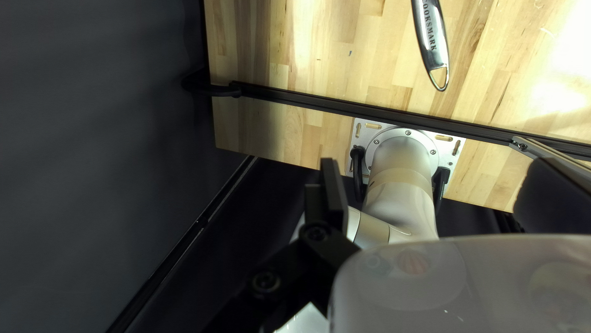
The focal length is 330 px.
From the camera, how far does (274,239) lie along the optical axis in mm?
884

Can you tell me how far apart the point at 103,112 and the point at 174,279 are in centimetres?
45.2

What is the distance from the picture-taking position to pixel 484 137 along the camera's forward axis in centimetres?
52.5

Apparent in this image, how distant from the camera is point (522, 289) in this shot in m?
0.066

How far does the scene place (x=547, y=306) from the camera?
0.062 metres

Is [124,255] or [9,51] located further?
[124,255]

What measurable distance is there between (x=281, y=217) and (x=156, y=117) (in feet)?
1.504

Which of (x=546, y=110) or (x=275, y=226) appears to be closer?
(x=546, y=110)

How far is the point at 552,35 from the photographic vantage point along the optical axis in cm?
44.0

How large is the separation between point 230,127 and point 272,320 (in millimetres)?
610

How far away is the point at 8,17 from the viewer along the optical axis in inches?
13.90

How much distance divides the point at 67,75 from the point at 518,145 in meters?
0.649

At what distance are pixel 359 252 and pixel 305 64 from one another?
1.705 feet

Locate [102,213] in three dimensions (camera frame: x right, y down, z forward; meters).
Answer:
(-0.320, 0.072, 0.546)

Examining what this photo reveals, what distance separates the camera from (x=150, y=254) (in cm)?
70.7

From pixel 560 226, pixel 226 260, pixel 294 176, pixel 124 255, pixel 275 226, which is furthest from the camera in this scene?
pixel 294 176

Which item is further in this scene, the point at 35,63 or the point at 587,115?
the point at 587,115

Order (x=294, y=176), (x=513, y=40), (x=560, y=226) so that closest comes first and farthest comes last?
(x=560, y=226) → (x=513, y=40) → (x=294, y=176)

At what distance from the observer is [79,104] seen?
1.502 ft

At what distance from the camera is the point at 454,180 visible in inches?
23.24

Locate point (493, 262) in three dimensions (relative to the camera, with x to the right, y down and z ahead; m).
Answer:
(0.043, 0.020, 0.072)

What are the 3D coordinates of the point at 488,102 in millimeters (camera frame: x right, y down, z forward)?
(299, -105, 507)
